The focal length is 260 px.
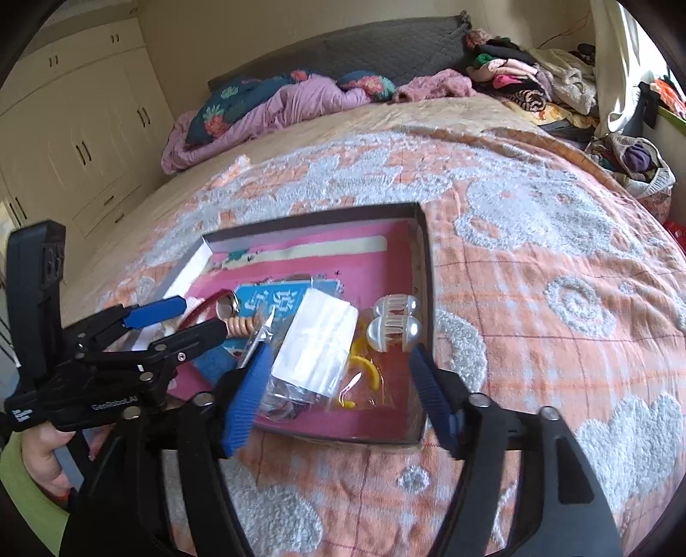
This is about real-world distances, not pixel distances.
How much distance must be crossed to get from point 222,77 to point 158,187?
120.7 centimetres

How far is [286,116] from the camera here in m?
1.214

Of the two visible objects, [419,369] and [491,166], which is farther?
[491,166]

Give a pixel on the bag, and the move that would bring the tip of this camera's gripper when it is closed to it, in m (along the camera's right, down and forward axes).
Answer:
(314, 342), offset (-0.017, 0.001, 0.027)

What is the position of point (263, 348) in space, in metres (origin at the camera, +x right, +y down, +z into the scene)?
(-0.034, 0.030, 0.110)

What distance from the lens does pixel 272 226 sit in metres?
0.317

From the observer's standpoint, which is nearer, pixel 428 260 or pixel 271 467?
pixel 271 467

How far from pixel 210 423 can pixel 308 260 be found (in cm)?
23.6

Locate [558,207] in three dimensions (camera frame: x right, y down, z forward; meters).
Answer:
(0.287, -0.098, 0.247)

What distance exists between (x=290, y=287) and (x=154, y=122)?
9.540 ft

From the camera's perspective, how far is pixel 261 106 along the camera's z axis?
3.892 feet

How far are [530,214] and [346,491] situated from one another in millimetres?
337

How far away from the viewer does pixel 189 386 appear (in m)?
0.203

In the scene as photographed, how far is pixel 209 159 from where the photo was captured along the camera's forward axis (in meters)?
1.314

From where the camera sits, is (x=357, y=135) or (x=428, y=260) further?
(x=357, y=135)

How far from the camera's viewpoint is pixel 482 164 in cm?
37.6

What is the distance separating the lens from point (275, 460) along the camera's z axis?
14.9cm

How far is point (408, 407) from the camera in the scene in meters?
0.151
